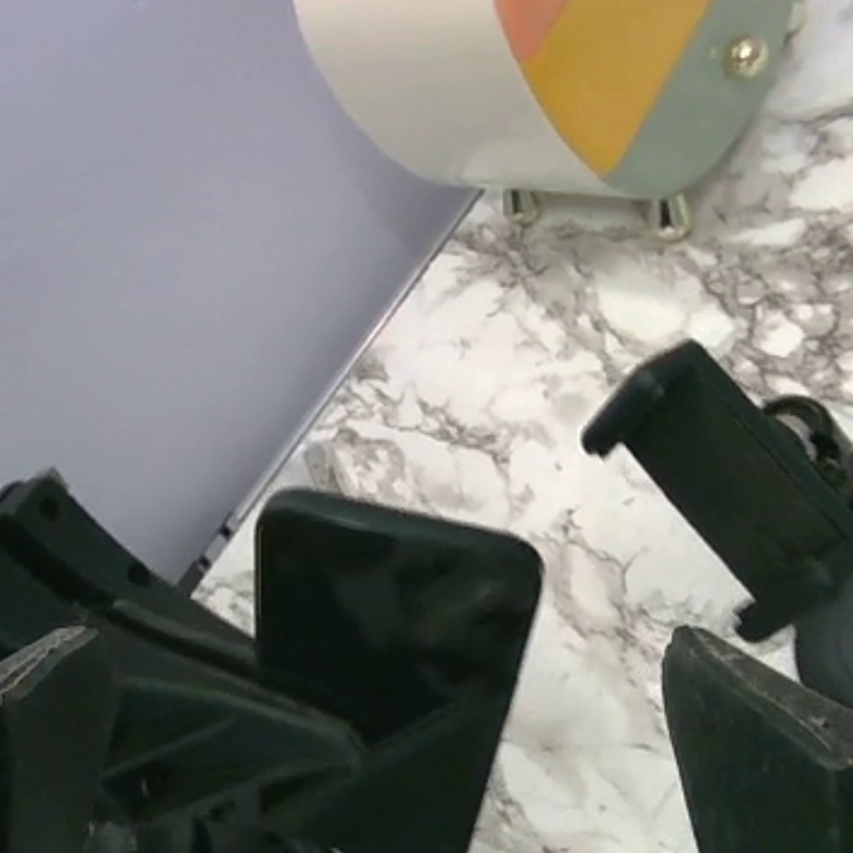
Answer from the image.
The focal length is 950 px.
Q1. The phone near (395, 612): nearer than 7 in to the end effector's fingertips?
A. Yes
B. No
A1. A

